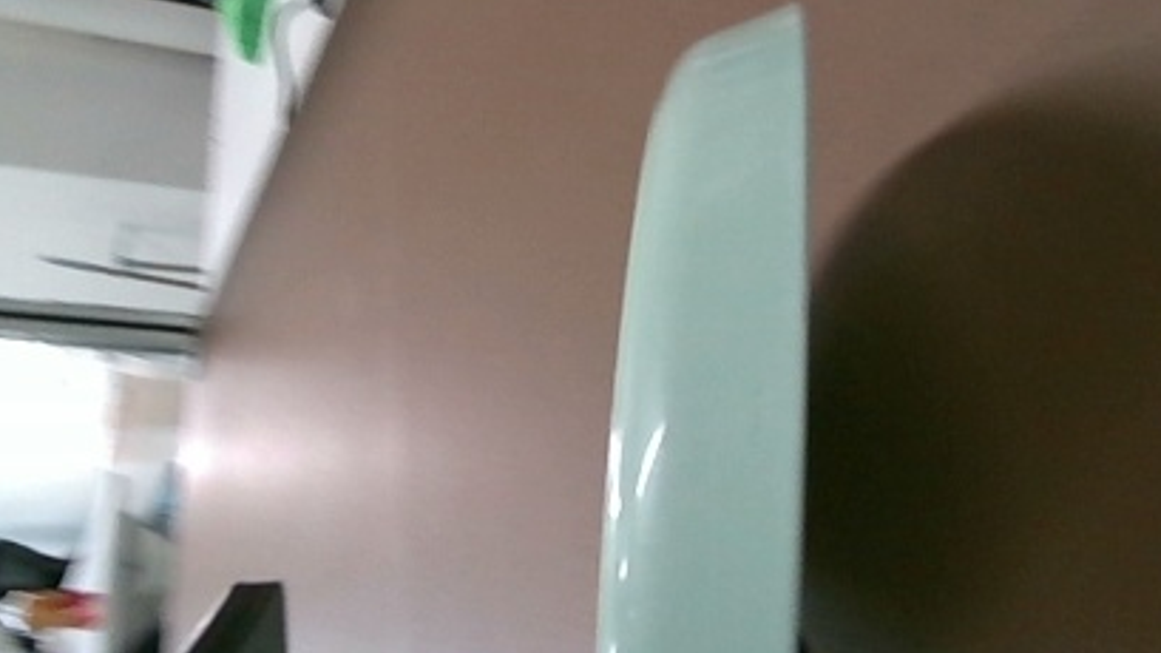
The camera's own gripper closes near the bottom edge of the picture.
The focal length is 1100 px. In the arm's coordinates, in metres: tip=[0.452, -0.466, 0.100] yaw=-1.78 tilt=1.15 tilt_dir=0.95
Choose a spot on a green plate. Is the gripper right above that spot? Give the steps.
Green plate: at (705, 458)
Where the gripper would land: (1025, 598)
Error right in the picture ≈ 0.048 m (as if seen from straight overhead; perspective puts the point's pixel left of the landing spot)
Error up in the picture ≈ 0.023 m
Picture right, in the arm's axes = (cos(yaw), sin(yaw)) = (cos(-1.78), sin(-1.78)) = (-0.208, -0.978)
Picture up, in the arm's axes = (-sin(yaw), cos(yaw)) = (0.978, -0.208)
Move = error right · picture right + error up · picture up = 0.048 · (-0.208, -0.978) + 0.023 · (0.978, -0.208) = (0.013, -0.052) m
Goal = tip + move = (0.452, -0.466) + (0.013, -0.052) = (0.465, -0.518) m
Length of the move = √(0.013² + (-0.052)²) = 0.054 m
Lined up (within 0.02 m)? 0.054 ≥ 0.02, so no
